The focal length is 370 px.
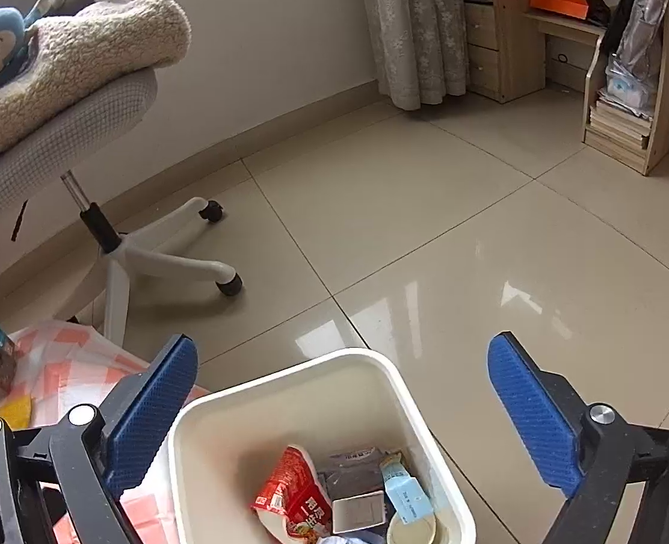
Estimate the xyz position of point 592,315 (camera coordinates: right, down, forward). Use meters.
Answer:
(0.467, 0.091, 0.556)

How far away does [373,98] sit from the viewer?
4.312 feet

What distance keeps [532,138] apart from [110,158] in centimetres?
137.2

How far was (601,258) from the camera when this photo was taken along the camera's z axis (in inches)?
24.59

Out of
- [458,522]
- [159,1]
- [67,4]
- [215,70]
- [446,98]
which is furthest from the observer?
[446,98]

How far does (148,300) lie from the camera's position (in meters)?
0.845

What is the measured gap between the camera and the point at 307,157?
3.751 ft

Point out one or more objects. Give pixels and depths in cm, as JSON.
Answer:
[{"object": "red noodle packet", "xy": [294, 497], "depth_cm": 34.5}]

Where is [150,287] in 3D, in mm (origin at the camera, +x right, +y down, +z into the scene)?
(-476, 49, 876)

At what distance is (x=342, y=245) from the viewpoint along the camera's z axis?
83.0cm

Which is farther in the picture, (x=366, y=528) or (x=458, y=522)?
(x=366, y=528)

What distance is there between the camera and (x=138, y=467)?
0.232 ft

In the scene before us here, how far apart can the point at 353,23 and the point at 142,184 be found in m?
0.947

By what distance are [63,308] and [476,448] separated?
97.2 centimetres

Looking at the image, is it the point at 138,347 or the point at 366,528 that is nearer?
the point at 366,528

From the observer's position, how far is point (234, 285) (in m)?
0.779

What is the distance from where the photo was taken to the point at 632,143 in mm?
724

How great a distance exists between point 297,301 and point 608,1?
1.351 m
